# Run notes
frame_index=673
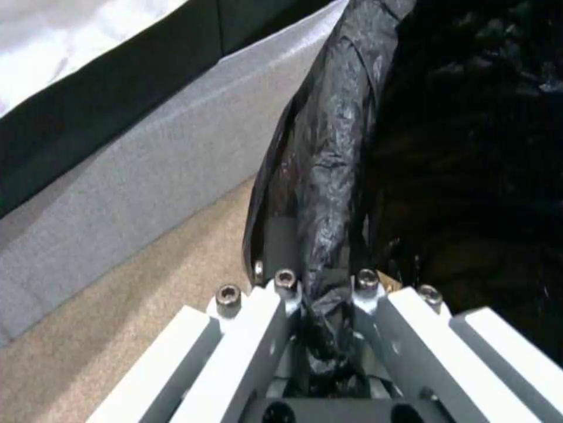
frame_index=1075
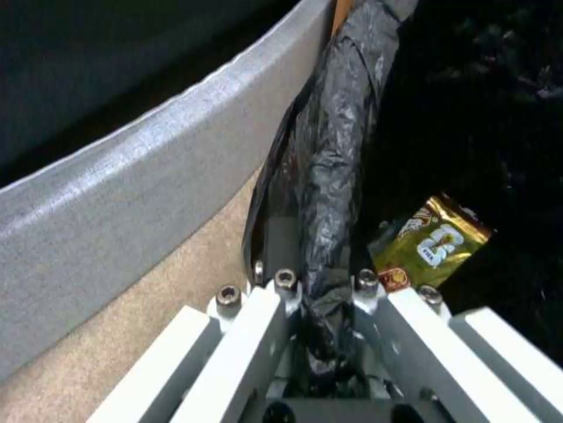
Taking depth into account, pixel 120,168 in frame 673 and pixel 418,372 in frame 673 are 39.5 cm apart.
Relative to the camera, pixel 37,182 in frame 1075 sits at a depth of 30.8 cm.
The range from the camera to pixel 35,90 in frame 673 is 22.2 cm.
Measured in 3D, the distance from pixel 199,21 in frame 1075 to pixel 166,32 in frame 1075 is 5.3 cm.
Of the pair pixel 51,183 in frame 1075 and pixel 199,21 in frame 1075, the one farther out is pixel 199,21 in frame 1075.
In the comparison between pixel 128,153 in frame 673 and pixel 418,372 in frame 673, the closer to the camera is pixel 418,372 in frame 673.
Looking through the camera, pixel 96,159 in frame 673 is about 34.3 cm away.
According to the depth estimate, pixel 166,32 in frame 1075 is 36.1 cm from the camera.
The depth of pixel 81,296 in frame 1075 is 39.3 cm.
